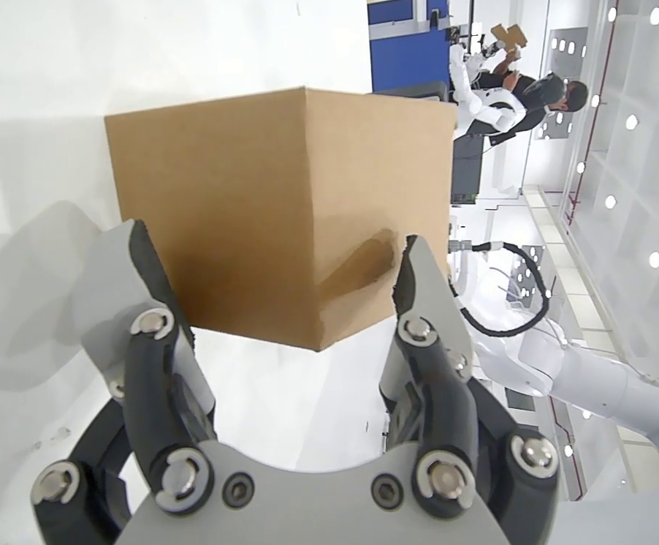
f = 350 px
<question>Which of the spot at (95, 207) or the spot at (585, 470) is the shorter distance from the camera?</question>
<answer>The spot at (95, 207), by the look of it.</answer>
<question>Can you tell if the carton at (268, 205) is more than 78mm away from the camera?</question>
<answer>Yes</answer>
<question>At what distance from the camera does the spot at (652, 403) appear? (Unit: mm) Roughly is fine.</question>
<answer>Looks like 498mm.</answer>
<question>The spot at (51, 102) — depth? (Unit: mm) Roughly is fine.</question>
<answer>That's 98mm.</answer>
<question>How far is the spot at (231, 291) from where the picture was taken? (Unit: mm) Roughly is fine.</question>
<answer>That's 119mm.</answer>
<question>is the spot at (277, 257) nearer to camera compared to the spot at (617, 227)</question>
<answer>Yes</answer>
